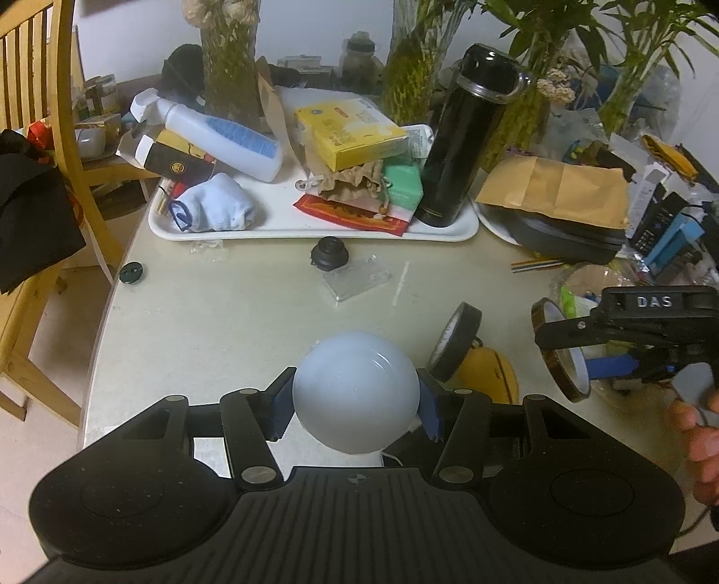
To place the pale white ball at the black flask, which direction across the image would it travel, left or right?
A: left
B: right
B: right

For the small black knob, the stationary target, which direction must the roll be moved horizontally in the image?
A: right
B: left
B: left

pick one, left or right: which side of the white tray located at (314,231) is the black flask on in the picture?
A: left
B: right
B: right

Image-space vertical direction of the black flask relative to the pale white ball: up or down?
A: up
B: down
A: up

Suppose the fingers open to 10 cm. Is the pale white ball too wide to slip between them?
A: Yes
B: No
B: No

